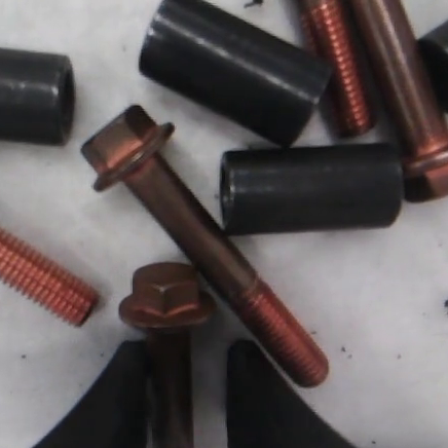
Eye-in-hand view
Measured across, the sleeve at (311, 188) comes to 0.7 inches.
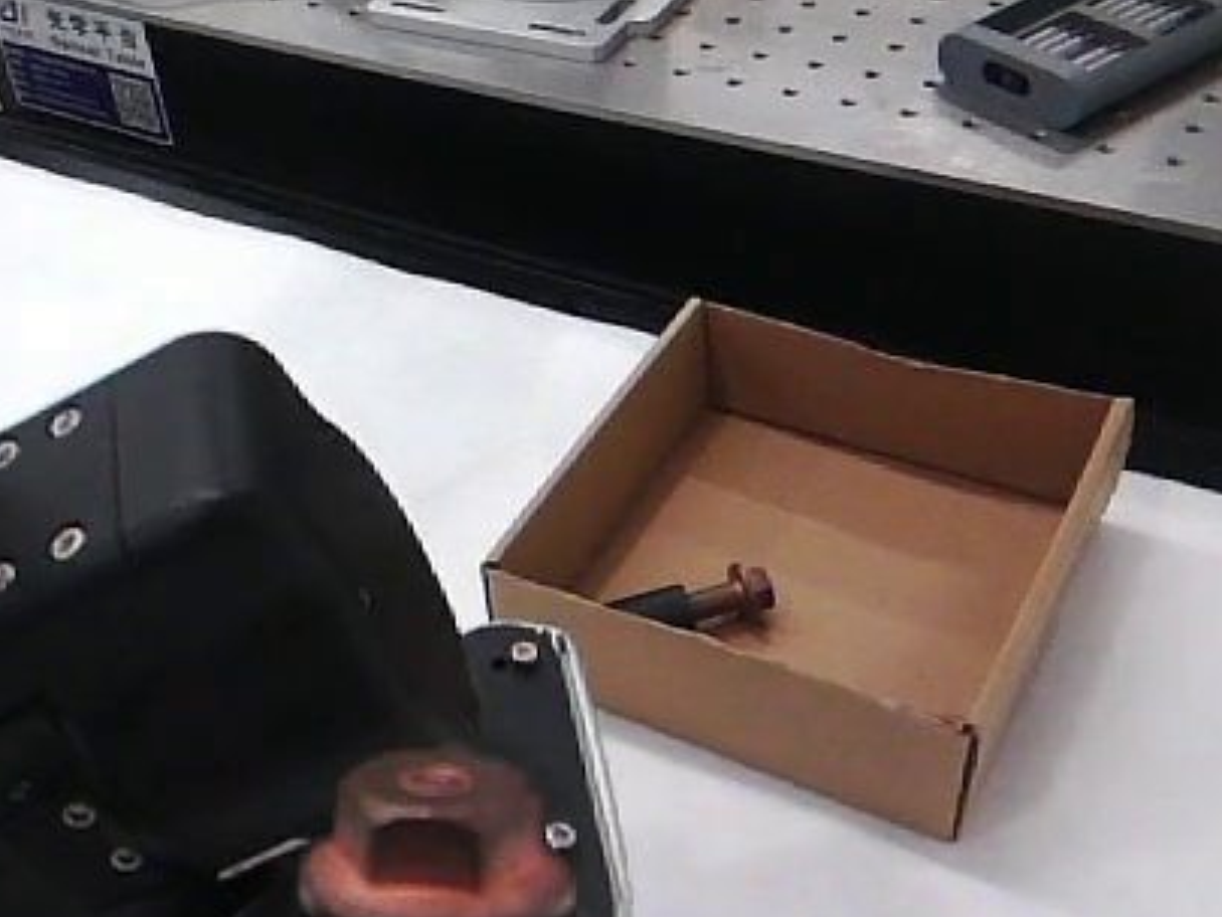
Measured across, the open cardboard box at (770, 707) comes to 5.9 inches.
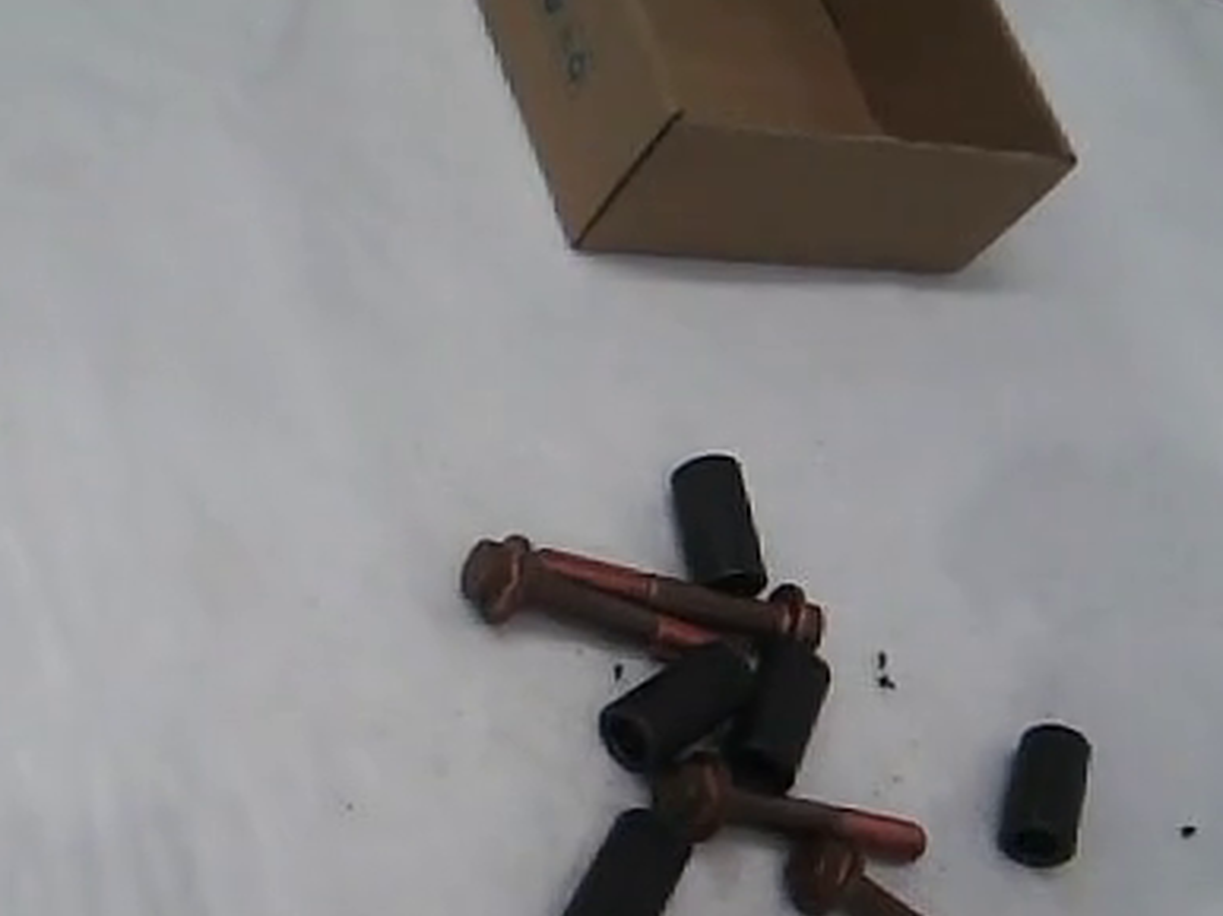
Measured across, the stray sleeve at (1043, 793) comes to 0.7 inches.
